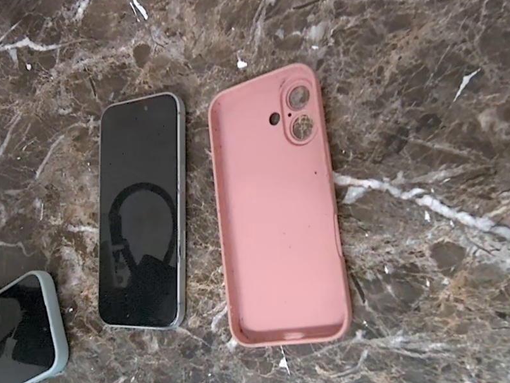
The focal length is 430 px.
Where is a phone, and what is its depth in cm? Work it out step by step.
Pixel: (141, 283)
Endpoints: (141, 97), (141, 327)
Apparent size = 327 − 97 = 230 px
Actual size ≈ 14.6 cm
Depth = focal length × actual size ÷ apparent size = 430 × 14.6 ÷ 230 = 27.3 cm
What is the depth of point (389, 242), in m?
0.234
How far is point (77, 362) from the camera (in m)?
0.318
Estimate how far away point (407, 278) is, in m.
0.229
